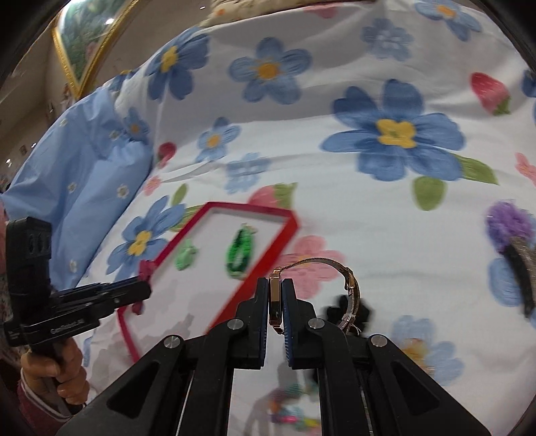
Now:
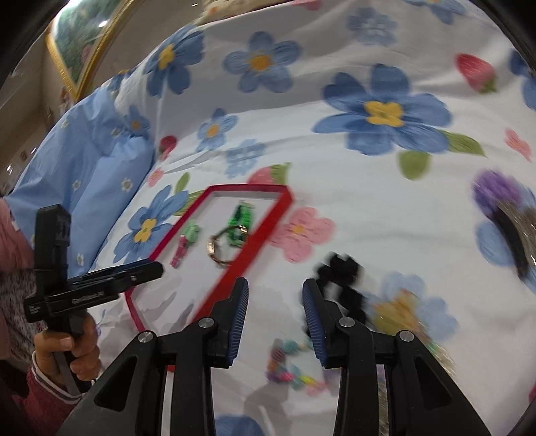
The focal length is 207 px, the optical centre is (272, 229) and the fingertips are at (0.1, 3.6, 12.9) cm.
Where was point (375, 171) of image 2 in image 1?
[387, 199]
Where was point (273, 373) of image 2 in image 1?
[275, 414]
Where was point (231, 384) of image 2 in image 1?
[230, 421]
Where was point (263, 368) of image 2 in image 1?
[265, 408]
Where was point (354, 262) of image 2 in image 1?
[365, 304]
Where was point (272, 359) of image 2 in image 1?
[275, 400]
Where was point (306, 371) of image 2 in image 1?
[309, 414]
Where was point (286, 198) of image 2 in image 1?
[291, 224]
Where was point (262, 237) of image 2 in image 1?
[264, 268]
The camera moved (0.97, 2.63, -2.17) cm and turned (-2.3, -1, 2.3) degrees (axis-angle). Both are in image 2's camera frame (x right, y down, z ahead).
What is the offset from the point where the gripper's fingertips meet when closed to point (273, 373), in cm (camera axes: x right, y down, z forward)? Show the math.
Match in image 1: (275, 414)
Lens distortion: too large to triangulate
Depth by eye: about 15.4 cm
Right of the camera: about 0.1 cm
Down from the camera: about 12.9 cm
From the fingertips = (right, down, depth) - fingertips = (0.1, 12.9, 15.4) - (0.1, 3.6, 12.9) = (0.0, 9.3, 2.5) cm
Between the fingers? no
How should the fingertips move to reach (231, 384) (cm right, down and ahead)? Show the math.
Match in image 1: (230, 421)
Lens distortion: too large to triangulate
Depth by eye: about 15.7 cm
Right of the camera: about -4.0 cm
Down from the camera: about 15.1 cm
From the fingertips = (right, down, depth) - fingertips = (-4.0, 15.1, 15.7) - (0.1, 3.6, 12.9) = (-4.1, 11.5, 2.8) cm
Between the fingers? no
